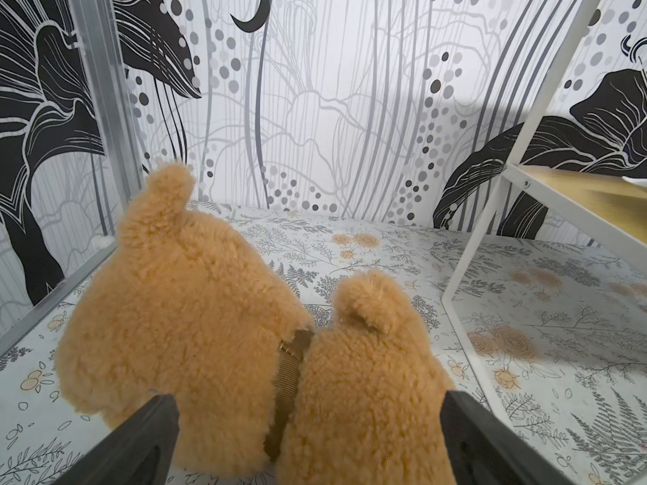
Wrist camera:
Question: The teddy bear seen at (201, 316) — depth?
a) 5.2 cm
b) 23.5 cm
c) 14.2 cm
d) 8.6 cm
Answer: c

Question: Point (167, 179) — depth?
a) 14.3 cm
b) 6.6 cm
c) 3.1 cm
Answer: a

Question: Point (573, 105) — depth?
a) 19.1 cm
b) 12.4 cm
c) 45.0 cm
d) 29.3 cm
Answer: c

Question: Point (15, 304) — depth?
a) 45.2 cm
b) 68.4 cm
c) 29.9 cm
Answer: c

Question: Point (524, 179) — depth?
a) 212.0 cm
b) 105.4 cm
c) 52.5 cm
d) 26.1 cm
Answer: d

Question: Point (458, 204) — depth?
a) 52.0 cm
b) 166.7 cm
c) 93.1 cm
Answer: a

